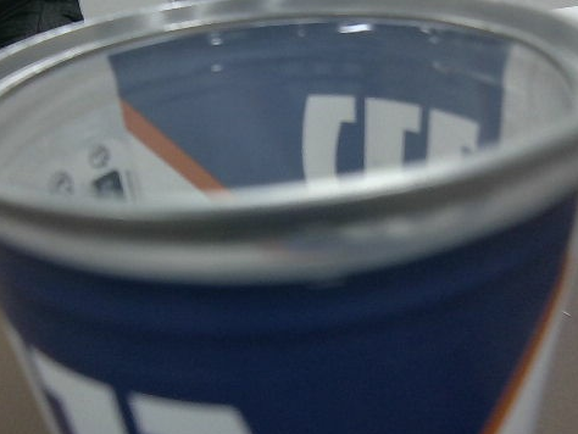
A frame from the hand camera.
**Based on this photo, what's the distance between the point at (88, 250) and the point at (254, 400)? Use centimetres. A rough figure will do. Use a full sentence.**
The real-world distance between the point at (88, 250) and the point at (254, 400) is approximately 3 centimetres.

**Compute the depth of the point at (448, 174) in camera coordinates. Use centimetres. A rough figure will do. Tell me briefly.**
The scene depth at the point at (448, 174) is 11 centimetres.

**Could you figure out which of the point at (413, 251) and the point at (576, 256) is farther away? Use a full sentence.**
Seen from the camera, of the point at (413, 251) and the point at (576, 256) the further one is the point at (576, 256).

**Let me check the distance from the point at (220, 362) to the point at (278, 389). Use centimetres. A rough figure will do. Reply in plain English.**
Straight-line distance, the point at (220, 362) to the point at (278, 389): 1 centimetre.

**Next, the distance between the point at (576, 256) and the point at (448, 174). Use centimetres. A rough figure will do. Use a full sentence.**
The direct distance between the point at (576, 256) and the point at (448, 174) works out to 28 centimetres.

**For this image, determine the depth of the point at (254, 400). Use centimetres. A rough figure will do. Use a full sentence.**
Measured from the camera, the point at (254, 400) is 8 centimetres away.

